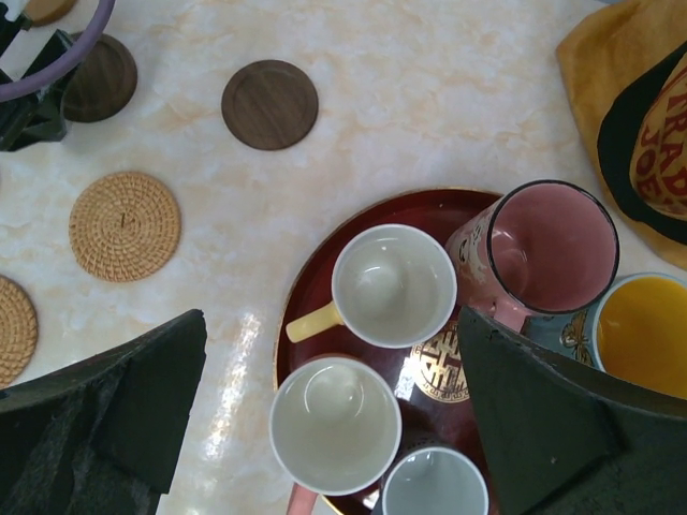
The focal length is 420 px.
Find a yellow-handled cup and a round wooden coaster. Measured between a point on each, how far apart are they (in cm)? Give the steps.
Yellow-handled cup: at (394, 287), depth ≈ 34.9 cm
Round wooden coaster: at (271, 104), depth ≈ 39.2 cm
Difference across the image ≈ 20.1 cm
Depth difference = 39.2 − 34.9 = 4.3 cm
Distance = √(difference across the image² + depth difference²) = √(20.1² + 4.3²) = 20.6 cm
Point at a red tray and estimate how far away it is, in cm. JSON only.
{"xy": [425, 376], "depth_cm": 36.5}
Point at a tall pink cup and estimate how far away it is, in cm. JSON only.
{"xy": [540, 252], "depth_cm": 33.8}
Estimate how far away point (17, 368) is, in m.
0.35
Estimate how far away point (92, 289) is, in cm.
36.6
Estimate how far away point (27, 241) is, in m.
0.37
